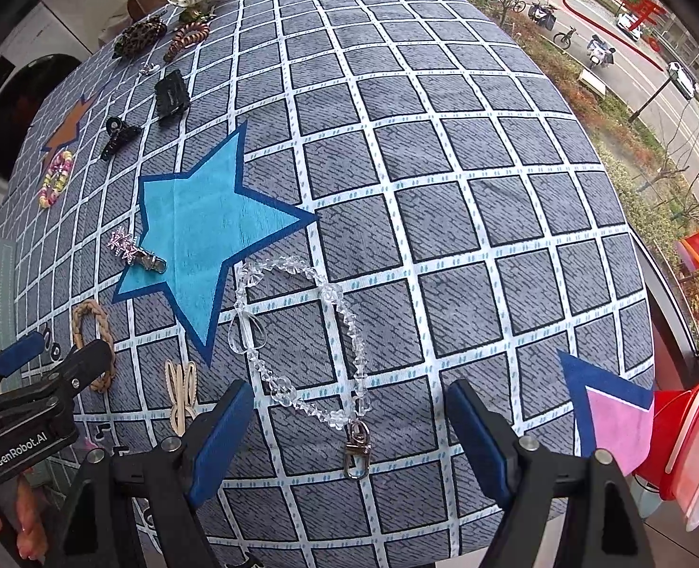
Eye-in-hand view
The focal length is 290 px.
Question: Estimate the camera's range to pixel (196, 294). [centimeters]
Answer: 13.6 cm

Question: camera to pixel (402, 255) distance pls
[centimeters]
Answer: 13.1 cm

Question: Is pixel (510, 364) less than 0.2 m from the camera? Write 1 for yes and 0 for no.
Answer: 1

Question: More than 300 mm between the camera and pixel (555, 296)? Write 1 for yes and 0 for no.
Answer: 0

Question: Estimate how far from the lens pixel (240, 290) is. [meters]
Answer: 0.130 m

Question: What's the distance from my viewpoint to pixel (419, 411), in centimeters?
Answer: 11.8 cm

